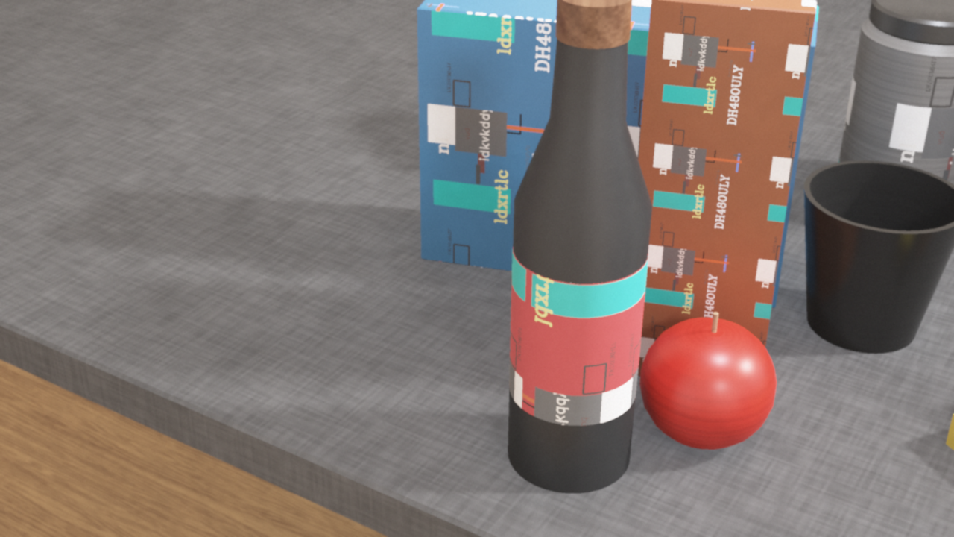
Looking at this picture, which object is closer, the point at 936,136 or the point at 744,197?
the point at 744,197

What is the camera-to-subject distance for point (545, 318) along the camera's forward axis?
0.544 m

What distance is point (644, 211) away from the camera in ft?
1.740

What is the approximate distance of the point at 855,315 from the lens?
0.678 m

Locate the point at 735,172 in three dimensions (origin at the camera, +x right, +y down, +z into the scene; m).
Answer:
(0.124, -0.046, 0.598)

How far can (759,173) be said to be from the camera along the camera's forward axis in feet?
1.954

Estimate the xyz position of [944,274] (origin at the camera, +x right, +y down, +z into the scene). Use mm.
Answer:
(286, 4, 765)

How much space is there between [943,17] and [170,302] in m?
0.498

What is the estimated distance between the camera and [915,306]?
674 mm

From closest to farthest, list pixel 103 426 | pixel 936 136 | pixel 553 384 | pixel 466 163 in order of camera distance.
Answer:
1. pixel 553 384
2. pixel 466 163
3. pixel 936 136
4. pixel 103 426

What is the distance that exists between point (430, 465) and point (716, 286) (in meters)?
0.169

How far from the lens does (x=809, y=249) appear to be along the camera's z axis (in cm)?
68.8

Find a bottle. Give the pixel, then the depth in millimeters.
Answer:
(579,265), 526 millimeters

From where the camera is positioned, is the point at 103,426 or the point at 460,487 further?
the point at 103,426

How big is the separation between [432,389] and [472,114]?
0.164 m

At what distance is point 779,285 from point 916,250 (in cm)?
11.8

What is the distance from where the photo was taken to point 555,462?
1.906ft

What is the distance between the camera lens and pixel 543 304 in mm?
542
